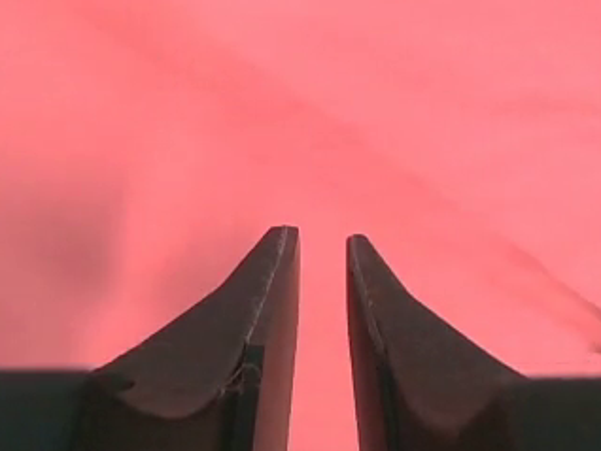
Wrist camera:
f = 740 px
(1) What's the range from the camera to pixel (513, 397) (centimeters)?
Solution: It's roughly 3.4 centimetres from the lens.
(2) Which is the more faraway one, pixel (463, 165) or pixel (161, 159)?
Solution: Pixel (463, 165) is the farther one.
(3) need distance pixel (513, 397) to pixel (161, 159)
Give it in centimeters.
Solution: 19.5 centimetres or so.
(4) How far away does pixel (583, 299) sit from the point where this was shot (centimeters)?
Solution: Maybe 31.3 centimetres.
